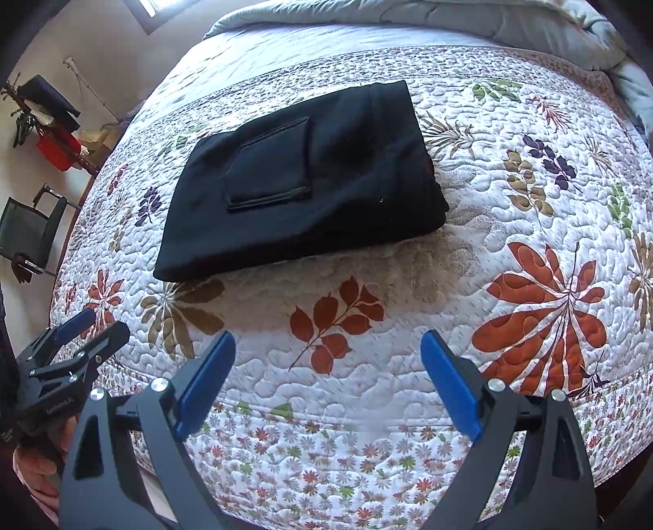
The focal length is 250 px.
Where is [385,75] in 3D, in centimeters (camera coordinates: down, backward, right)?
(-33.7, -33.4, 9.9)

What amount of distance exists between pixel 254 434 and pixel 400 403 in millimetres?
139

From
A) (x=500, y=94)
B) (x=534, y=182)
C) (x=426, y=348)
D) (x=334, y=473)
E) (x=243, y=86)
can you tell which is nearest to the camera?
(x=426, y=348)

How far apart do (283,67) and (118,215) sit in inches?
19.34

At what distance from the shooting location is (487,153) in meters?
0.224

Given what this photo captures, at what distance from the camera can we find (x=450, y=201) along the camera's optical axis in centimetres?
21.4

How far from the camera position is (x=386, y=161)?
179mm

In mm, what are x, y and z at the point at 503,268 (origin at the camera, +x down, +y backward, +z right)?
(0, -181, 153)

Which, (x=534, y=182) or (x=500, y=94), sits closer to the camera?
(x=534, y=182)

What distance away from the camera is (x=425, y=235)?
212 mm

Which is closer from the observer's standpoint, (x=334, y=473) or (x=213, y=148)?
(x=334, y=473)

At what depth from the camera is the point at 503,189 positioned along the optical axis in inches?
8.07

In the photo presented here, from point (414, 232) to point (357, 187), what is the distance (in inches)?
2.54

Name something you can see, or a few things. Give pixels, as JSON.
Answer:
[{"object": "grey duvet", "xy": [408, 20]}, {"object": "clothes rack", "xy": [49, 118]}]

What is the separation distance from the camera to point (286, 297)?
22.8cm

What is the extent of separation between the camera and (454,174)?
224 millimetres

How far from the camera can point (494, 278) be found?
0.594ft

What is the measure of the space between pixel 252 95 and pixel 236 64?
34.8 centimetres
